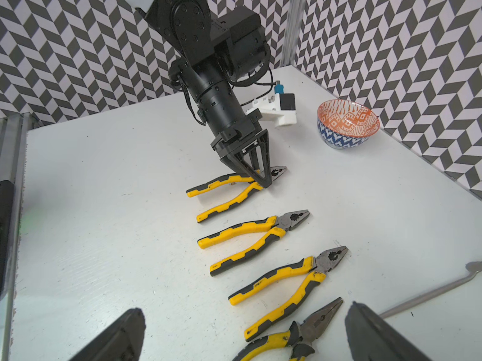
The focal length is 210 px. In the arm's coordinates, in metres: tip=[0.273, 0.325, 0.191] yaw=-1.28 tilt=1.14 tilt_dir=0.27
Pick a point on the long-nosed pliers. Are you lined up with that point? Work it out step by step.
Long-nosed pliers: pixel (299, 335)
Where the gripper would land if lowered straight down: (226, 349)
Error right in the image ≈ 0.081 m
Error up in the image ≈ 0.012 m
Image right, in the arm's axes = (cos(yaw), sin(yaw)) = (cos(-1.28), sin(-1.28)) = (0.287, -0.958)
Image up, in the arm's axes = (-sin(yaw), cos(yaw)) = (0.958, 0.287)
Move = error right × image right + error up × image up = 0.081 × (0.287, -0.958) + 0.012 × (0.958, 0.287) = (0.035, -0.074) m
New position = tip + move = (0.273, 0.325) + (0.035, -0.074) = (0.308, 0.251) m
Distance to move = √(0.035² + (-0.074)²) = 0.082 m
Lined up (within 0.02 m)? 0.082 ≥ 0.02, so no
